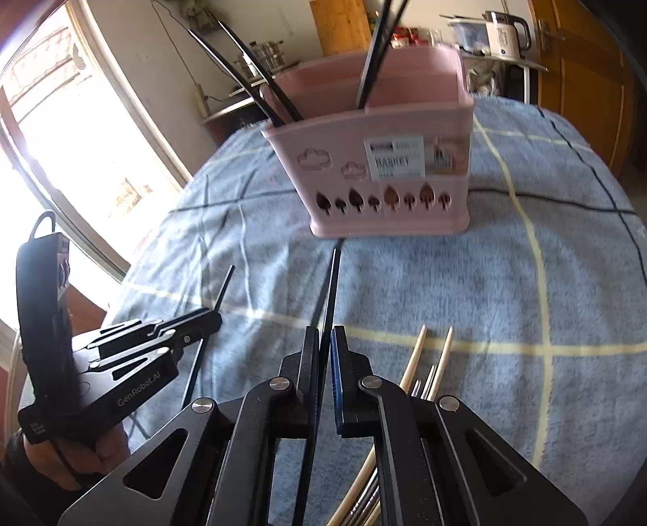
Input: I want to know how far the surface at 434,360 is from the camera.
1. 3.7 inches
2. 5.4 inches
Output: 2
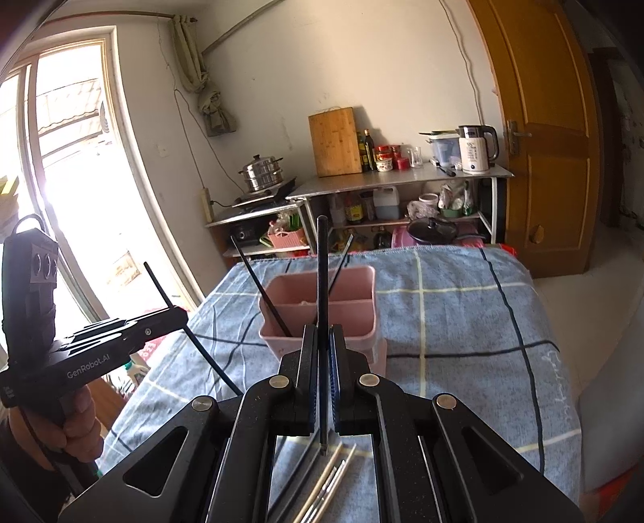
Input: I want to know how far the surface at 164,98 is from the camera.
1. 20.0 inches
2. 42.4 inches
3. 89.8 inches
4. 190.1 inches
Output: 2
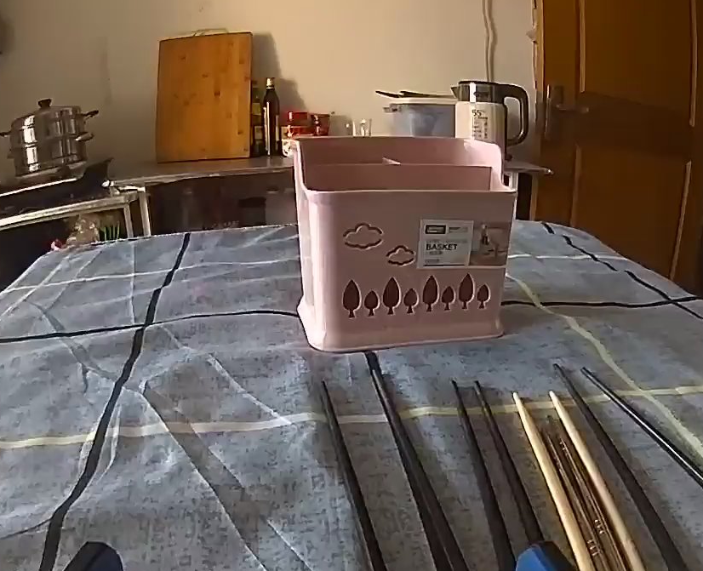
Input: I want to know how far the surface at 42,545 is from the camera.
1. 3.4 inches
2. 6.9 inches
3. 14.0 inches
Output: 2
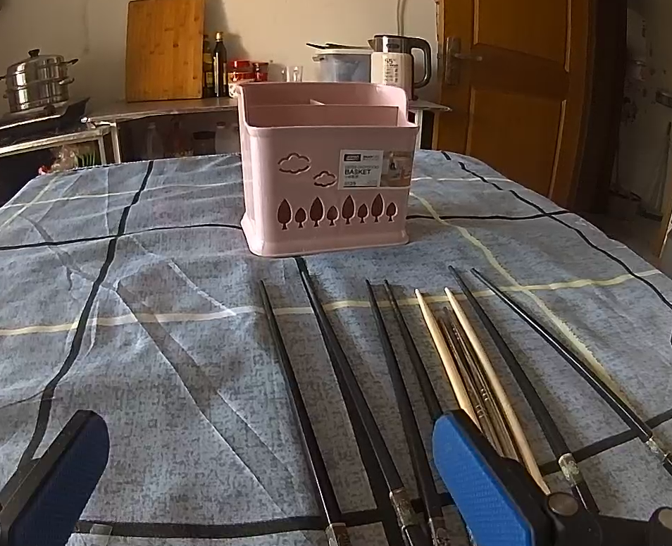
Input: I want to know how far the surface at 176,508 is from the camera.
1. 5.9 inches
2. 0.6 inches
3. 1.2 inches
4. 2.7 inches
Output: 1
